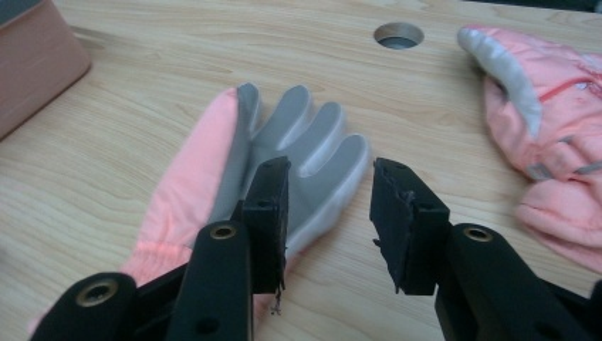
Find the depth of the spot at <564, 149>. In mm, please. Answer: 169 mm.
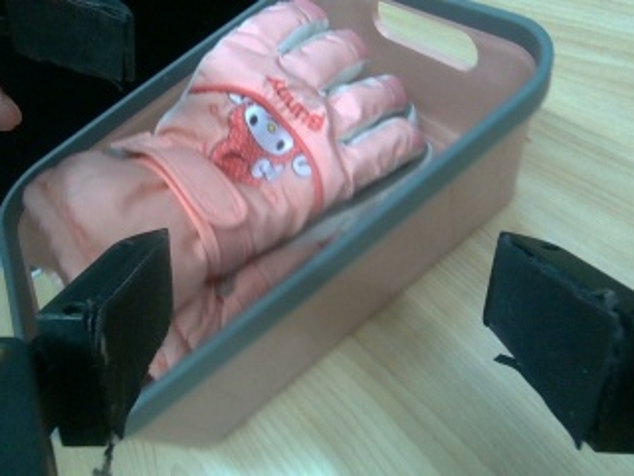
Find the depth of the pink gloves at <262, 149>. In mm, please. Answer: 188 mm.
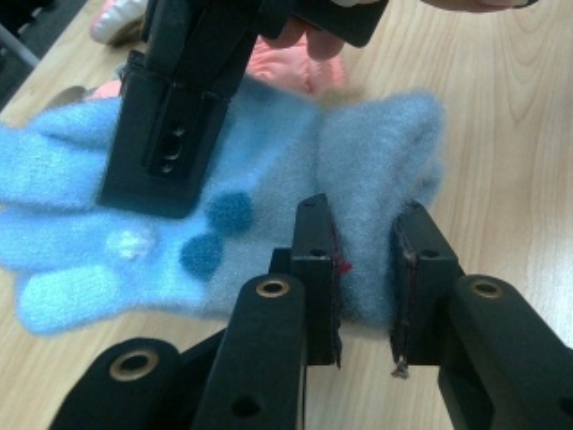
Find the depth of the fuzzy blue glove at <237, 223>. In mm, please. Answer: 111 mm.
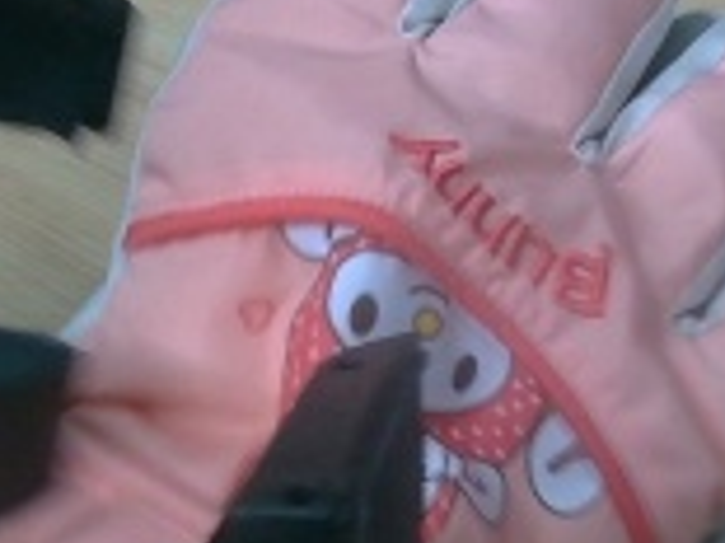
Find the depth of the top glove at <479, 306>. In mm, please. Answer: 125 mm.
